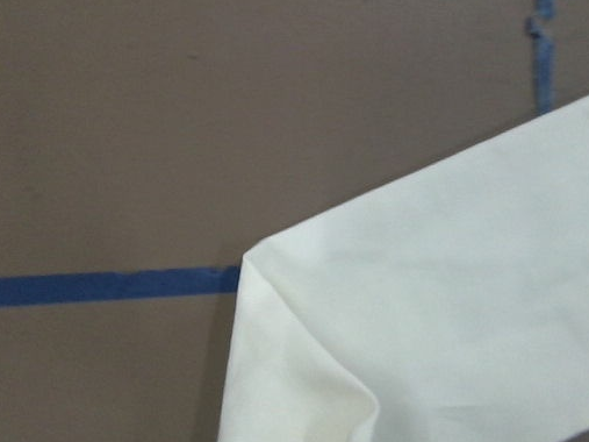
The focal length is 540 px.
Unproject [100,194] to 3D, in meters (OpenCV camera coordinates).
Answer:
(-0.066, -0.009, 0.187)

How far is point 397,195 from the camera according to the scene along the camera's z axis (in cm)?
21.0

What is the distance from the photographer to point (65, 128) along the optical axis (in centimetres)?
18.4

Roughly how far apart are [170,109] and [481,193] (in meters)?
0.126

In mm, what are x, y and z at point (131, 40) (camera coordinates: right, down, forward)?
(-56, -62, 188)

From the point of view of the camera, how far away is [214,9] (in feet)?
0.633

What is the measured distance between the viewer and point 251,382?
0.196 m

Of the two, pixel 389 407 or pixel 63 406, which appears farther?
pixel 389 407

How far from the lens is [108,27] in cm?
18.7

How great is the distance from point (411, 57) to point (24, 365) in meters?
0.176

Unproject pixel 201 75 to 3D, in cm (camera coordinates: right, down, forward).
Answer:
(-3.3, -5.1, 19.3)

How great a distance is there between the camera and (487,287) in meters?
0.221

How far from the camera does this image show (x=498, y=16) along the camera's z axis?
218mm

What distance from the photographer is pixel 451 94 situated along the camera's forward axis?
8.31 inches

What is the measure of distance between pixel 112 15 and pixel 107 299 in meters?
0.097

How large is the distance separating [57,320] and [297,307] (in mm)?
84

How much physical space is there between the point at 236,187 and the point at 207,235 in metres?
0.020

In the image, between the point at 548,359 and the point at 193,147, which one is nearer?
the point at 193,147

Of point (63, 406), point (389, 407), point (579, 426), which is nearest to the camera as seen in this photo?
point (63, 406)

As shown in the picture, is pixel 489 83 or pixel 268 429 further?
pixel 489 83

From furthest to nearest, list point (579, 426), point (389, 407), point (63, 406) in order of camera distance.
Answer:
point (579, 426) → point (389, 407) → point (63, 406)

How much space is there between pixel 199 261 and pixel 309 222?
43 millimetres

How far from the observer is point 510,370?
22.2cm
